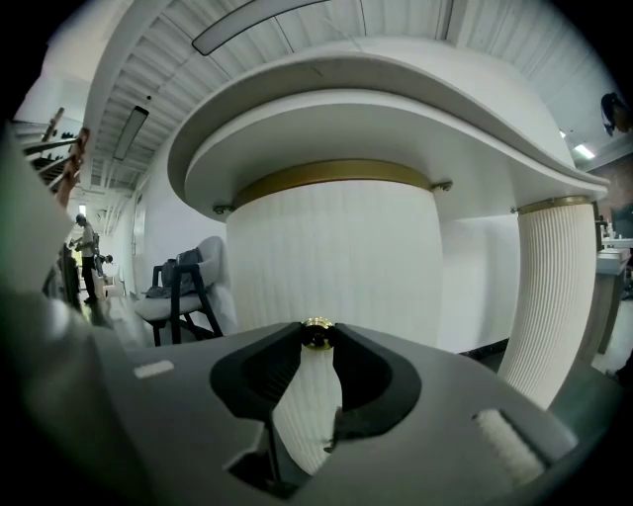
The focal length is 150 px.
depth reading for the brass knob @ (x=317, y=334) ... 10 centimetres
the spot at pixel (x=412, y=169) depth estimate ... 14 centimetres
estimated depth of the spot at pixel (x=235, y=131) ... 8 centimetres
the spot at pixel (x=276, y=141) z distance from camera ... 9 centimetres
